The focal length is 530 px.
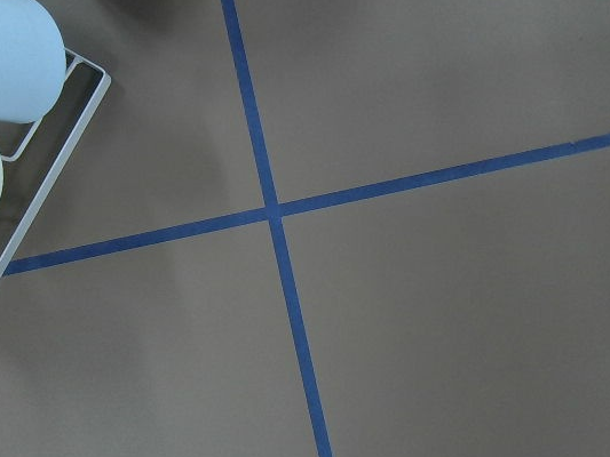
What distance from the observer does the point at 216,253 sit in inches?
15.82

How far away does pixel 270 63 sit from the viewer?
0.411 meters

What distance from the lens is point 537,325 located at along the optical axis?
1.341ft

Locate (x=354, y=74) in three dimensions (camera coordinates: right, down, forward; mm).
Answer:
(37, -118, 413)

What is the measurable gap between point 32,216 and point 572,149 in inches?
16.29

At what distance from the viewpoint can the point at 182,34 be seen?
16.12 inches

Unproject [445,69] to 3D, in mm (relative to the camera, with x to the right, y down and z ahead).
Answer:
(107, -122, 416)

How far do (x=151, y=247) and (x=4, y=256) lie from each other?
0.107 meters

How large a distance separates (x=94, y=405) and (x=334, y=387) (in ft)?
0.597

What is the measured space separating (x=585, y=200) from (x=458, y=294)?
0.121 metres

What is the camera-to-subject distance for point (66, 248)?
1.303ft

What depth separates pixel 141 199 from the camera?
0.401 metres

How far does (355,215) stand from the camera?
408 millimetres

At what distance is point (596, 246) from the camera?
0.414 metres

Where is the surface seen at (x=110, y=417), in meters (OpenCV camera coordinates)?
(-0.147, 0.143, 0.392)

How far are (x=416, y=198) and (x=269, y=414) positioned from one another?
19.8cm

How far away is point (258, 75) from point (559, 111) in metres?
0.232

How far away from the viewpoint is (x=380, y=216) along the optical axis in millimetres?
408
